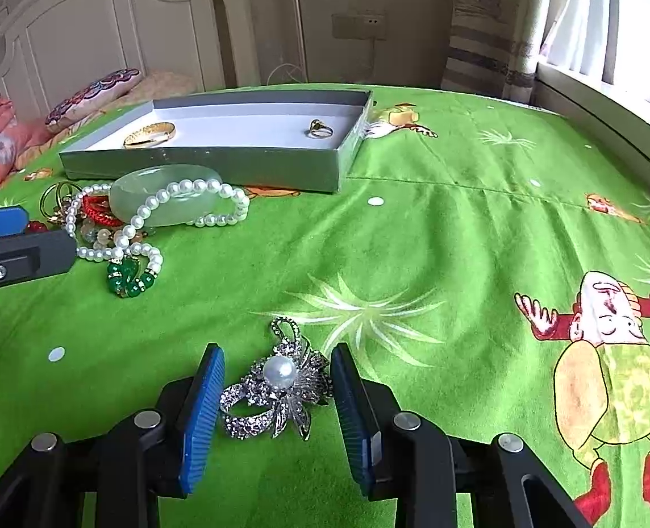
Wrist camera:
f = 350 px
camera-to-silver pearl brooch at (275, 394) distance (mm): 117
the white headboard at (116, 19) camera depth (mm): 895
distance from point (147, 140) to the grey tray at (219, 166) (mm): 172
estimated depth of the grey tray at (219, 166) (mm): 245
